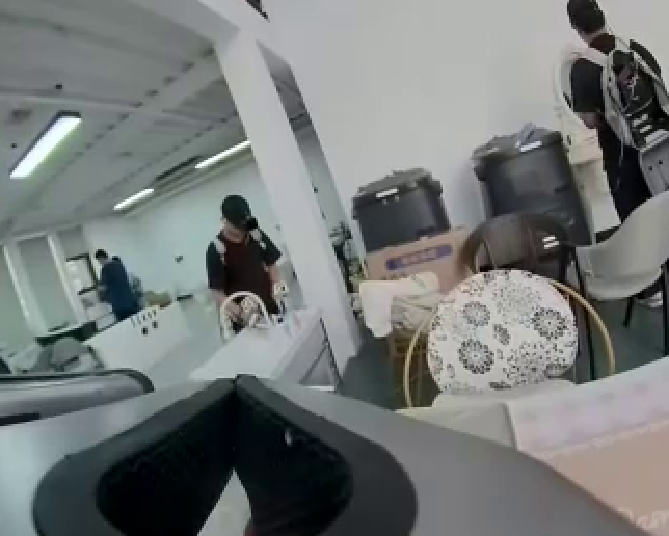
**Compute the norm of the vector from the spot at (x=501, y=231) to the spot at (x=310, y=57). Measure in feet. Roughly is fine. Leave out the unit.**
7

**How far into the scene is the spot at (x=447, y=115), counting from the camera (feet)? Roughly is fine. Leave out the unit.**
8

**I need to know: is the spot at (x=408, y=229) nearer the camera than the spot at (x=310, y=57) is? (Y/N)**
Y

